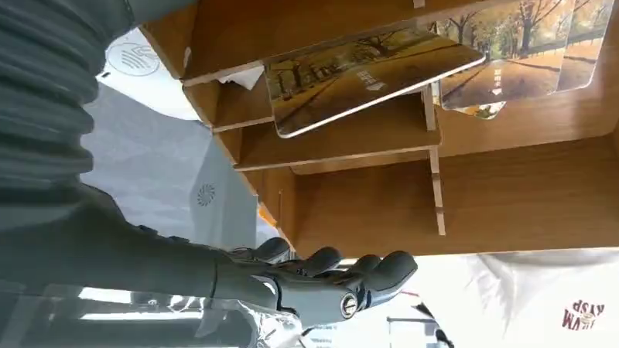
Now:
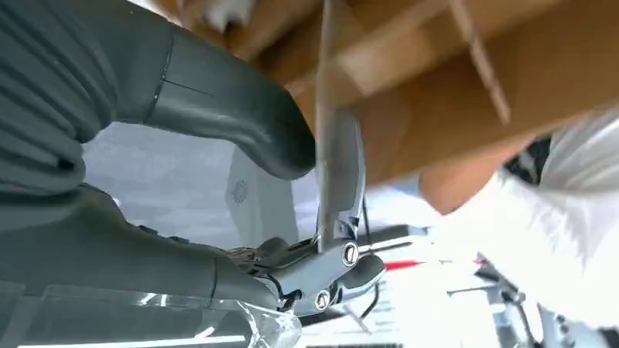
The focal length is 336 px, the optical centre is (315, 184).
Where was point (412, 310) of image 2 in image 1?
[352, 332]
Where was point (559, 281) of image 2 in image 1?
[483, 338]
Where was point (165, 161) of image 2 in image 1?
[132, 146]
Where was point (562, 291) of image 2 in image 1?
[484, 347]
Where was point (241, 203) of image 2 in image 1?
[205, 206]
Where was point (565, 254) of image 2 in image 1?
[493, 315]
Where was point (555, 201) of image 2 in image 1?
[493, 266]
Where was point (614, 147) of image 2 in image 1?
hidden
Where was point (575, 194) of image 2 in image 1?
[510, 262]
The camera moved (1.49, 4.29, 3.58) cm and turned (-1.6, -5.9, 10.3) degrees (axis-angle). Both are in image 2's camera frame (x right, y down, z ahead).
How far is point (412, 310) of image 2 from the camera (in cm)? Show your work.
Match in image 1: (352, 332)
Lens distortion: small
Corrected for the turn = (352, 332) rotated by (1.6, 5.9, -10.3) degrees = (412, 312)
Parallax in y = 312 - 310 = 2 px, too small to triangulate
Depth by eye ≈ 508.0 cm
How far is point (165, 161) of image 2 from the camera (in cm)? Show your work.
Match in image 1: (132, 146)
Lens distortion: small
Corrected for the turn = (132, 146) rotated by (1.6, 5.9, -10.3) degrees = (170, 167)
Parallax in y = 167 - 161 = 6 px, too small to triangulate
Depth by eye ≈ 216.9 cm
